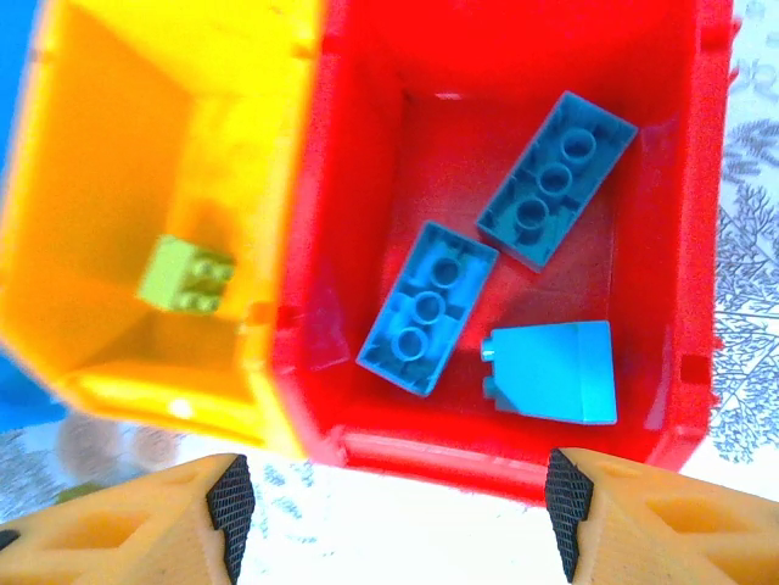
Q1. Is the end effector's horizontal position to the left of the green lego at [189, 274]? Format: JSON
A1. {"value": false}

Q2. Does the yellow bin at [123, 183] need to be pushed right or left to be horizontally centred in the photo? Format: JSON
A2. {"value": "right"}

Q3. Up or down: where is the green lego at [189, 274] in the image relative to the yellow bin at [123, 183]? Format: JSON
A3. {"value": "down"}

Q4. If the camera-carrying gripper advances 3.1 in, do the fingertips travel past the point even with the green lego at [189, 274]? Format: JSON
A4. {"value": false}

